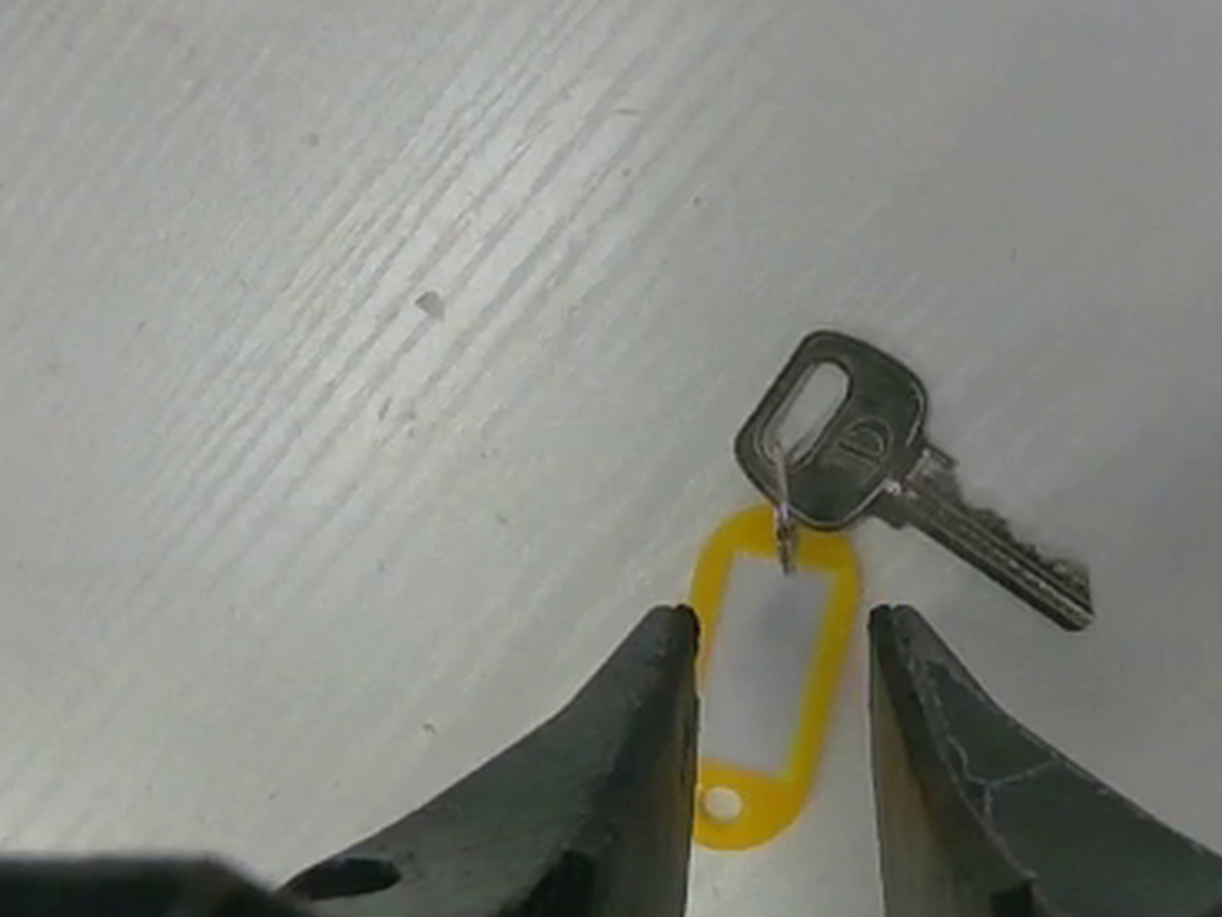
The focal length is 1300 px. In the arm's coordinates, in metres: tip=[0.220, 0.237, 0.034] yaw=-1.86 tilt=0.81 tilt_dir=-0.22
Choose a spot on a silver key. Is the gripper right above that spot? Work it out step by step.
Silver key: pixel (871, 463)
Going straight down, the gripper lands at: (800, 592)
Gap right in the picture: about 0.009 m
Gap up in the picture: about 0.017 m
Picture right, in the arm's axes = (cos(yaw), sin(yaw)) = (cos(-1.86), sin(-1.86)) = (-0.285, -0.958)
Picture up, in the arm's axes = (-sin(yaw), cos(yaw)) = (0.958, -0.285)
Move = gap right * picture right + gap up * picture up = 0.009 * (-0.285, -0.958) + 0.017 * (0.958, -0.285) = (0.014, -0.013) m
Goal = tip + move = (0.220, 0.237) + (0.014, -0.013) = (0.234, 0.224) m
Distance to move = sqrt(0.014^2 + (-0.013)^2) = 0.019 m
Lined up (within 0.02 m)? 0.019 < 0.02, so yes
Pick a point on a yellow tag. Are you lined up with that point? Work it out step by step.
Yellow tag: pixel (745, 802)
Going straight down, the gripper lands at: (800, 592)
Gap right in the picture: about -0.008 m
Gap up in the picture: about -0.029 m
Picture right, in the arm's axes = (cos(yaw), sin(yaw)) = (cos(-1.86), sin(-1.86)) = (-0.285, -0.958)
Picture up, in the arm's axes = (-sin(yaw), cos(yaw)) = (0.958, -0.285)
Move = gap right * picture right + gap up * picture up = -0.008 * (-0.285, -0.958) + (-0.029) * (0.958, -0.285) = (-0.026, 0.016) m
Goal = tip + move = (0.220, 0.237) + (-0.026, 0.016) = (0.194, 0.253) m
Distance to move = sqrt((-0.026)^2 + 0.016^2) = 0.031 m
Lined up (within 0.02 m)? 0.031 >= 0.02, so no
